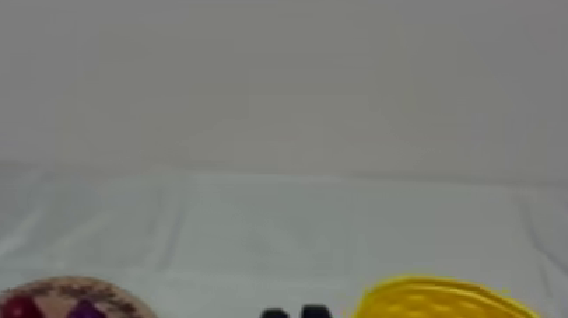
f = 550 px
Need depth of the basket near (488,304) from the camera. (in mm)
roughly 445 millimetres
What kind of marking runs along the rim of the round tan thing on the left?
Its rim has a dark, speckled, mottled band.
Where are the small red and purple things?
in the round tan dish
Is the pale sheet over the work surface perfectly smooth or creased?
slightly creased
